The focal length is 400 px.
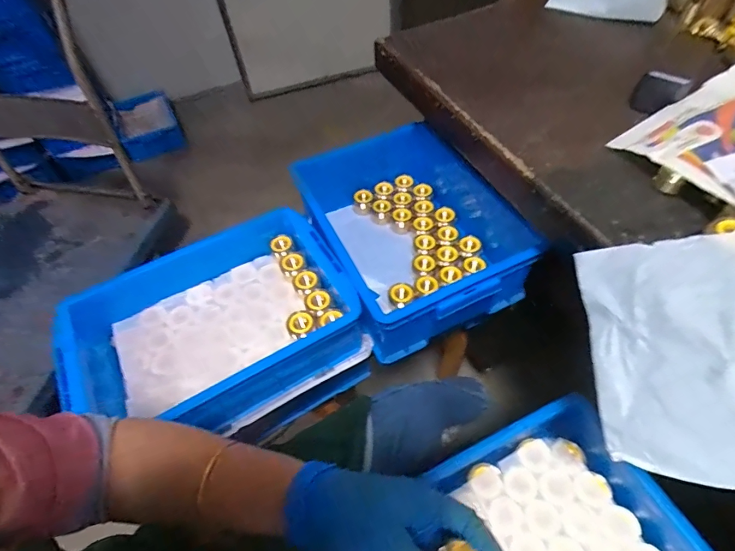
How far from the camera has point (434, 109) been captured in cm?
69.9

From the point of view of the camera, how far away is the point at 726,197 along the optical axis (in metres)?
0.382

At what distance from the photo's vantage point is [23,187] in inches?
52.15

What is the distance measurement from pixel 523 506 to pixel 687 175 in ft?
1.358

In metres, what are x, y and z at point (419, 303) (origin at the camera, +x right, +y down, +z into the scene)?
(0.063, 0.034, 0.484)

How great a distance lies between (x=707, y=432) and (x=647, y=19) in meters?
0.615

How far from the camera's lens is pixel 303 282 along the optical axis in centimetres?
59.0

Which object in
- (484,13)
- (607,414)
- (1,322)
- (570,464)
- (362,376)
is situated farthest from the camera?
(1,322)

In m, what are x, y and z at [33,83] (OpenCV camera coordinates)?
(-1.124, -0.646, 1.359)

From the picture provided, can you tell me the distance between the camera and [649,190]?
1.401ft

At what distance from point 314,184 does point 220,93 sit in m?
1.483

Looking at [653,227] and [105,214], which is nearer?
[653,227]

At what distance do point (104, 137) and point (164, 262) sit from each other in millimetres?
730

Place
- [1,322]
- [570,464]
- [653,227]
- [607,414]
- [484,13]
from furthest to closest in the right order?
[1,322]
[484,13]
[570,464]
[653,227]
[607,414]

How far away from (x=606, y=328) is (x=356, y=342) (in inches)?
12.55

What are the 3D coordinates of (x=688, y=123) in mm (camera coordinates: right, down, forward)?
(356, -169, 447)

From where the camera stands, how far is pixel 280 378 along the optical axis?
1.842 feet

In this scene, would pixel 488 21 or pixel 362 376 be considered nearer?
pixel 362 376

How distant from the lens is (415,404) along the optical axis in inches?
22.81

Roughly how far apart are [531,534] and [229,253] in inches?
21.51

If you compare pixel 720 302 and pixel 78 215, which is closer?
pixel 720 302

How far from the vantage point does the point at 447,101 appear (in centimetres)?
54.0

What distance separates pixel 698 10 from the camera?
60.4cm
